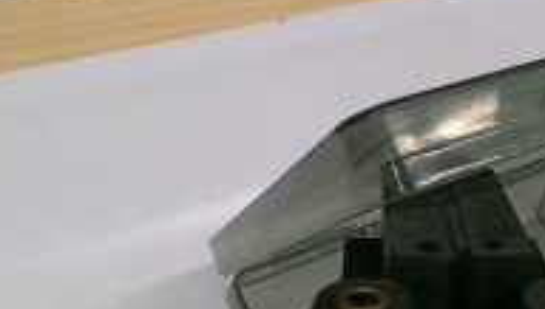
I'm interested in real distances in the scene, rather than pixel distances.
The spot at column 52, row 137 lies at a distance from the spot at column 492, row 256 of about 24.7 cm.
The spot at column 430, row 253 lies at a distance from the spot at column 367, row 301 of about 1.2 cm.
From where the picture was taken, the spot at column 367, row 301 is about 7.3 cm away.
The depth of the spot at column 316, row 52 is 33.8 cm.
